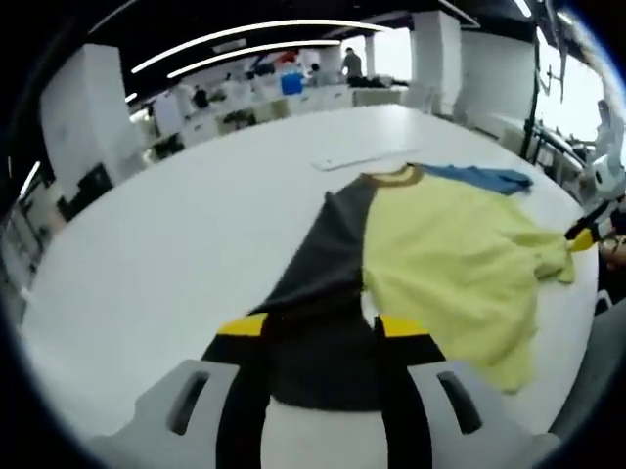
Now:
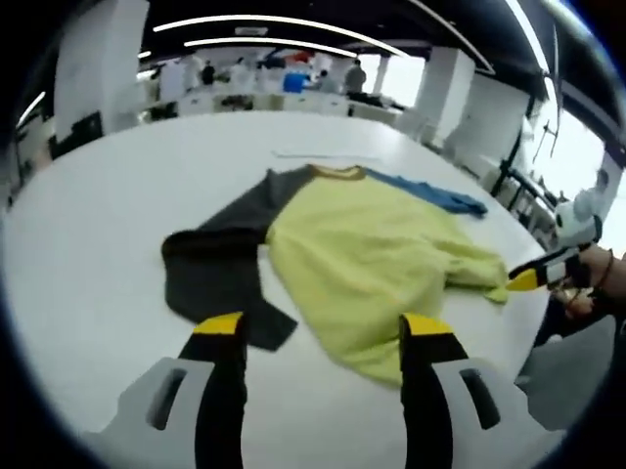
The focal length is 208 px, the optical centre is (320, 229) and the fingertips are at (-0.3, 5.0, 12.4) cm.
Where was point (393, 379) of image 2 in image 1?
[515, 389]
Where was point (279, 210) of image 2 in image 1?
[362, 243]
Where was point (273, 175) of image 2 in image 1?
[333, 199]
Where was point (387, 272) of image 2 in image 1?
[493, 288]
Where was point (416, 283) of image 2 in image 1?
[524, 297]
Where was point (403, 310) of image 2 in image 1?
[518, 326]
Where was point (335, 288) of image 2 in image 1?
[452, 319]
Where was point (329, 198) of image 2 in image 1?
[401, 213]
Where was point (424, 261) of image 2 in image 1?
[523, 269]
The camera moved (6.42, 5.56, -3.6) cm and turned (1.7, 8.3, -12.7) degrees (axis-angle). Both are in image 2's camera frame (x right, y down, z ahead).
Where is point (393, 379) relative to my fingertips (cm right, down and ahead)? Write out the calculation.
Match in image 1: (515, 389)
Lens distortion: too large to triangulate
Depth ≈ 13.7 cm
Right of the camera ≈ 6.3 cm
Down from the camera ≈ 13.0 cm
From the fingertips = (right, down, depth) − fingertips = (6.3, 13.0, 13.7) − (-0.3, 5.0, 12.4) = (6.6, 8.0, 1.3) cm
Would the fingertips close on that exact spot? no
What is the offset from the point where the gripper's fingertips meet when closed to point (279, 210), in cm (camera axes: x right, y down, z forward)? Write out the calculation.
Match in image 1: (362, 243)
Lens distortion: small
Without the rotation = (362, 243) rotated by (-1.7, -8.3, 12.7) degrees = (327, 254)
Disparity in x = 327 − 279 = 48 px
Pixels from centre = 327 − 320 = 7 px
Depth = (focal length × move right − pixels from centre × move ahead) ÷ disparity = (208 × 6.42 − 7 × (-3.6)) ÷ 48 = (1335.36 − (-25.2)) ÷ 48 = 1360.56 ÷ 48 = 28.3 cm
Right of the camera = (x − centre x) × depth ÷ focal length = (279 − 320) × 28.3 ÷ 208 = -5.6 cm
Down from the camera = (y − centre y) × depth ÷ focal length = (210 − 229) × 28.3 ÷ 208 = -2.6 cm
From the fingertips = (right, down, depth) − fingertips = (-5.6, -2.6, 28.3) − (-0.3, 5.0, 12.4) = (-5.3, -7.6, 15.9) cm
Would the fingertips close on that exact spot? no
